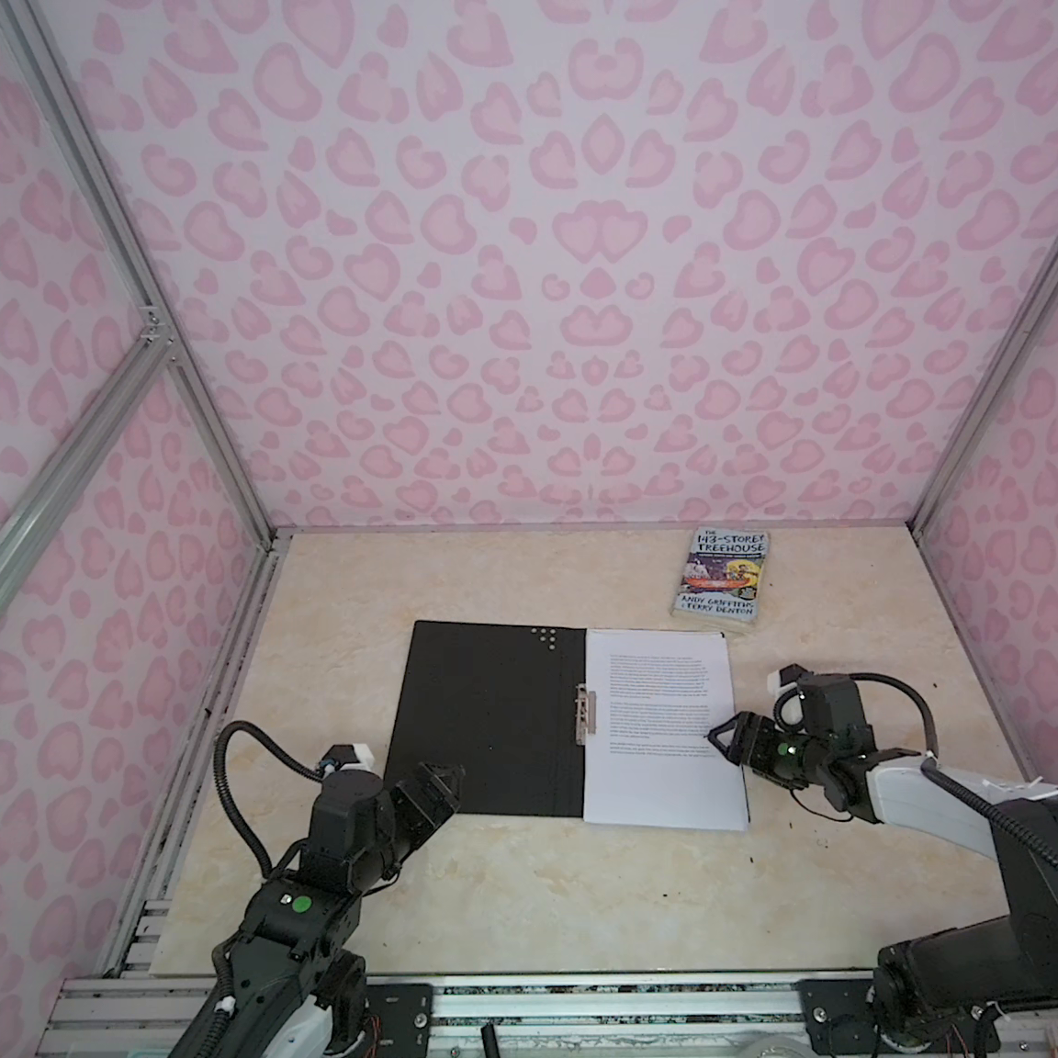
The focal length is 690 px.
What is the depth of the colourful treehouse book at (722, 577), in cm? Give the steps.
True size: about 13.9 cm
Edge pixels: (679, 567), (764, 587)
Size in pixels = sqrt((764 - 679)^2 + (587 - 567)^2) = 87 px
Distance from the camera = focal length * true size / size in pixels = 690 * 13.9 / 87 = 110.2 cm
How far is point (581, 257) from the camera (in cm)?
91.9
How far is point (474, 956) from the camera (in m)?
0.799
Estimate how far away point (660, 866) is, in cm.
86.3
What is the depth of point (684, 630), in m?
1.090
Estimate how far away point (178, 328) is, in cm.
95.6
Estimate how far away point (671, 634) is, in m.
1.082
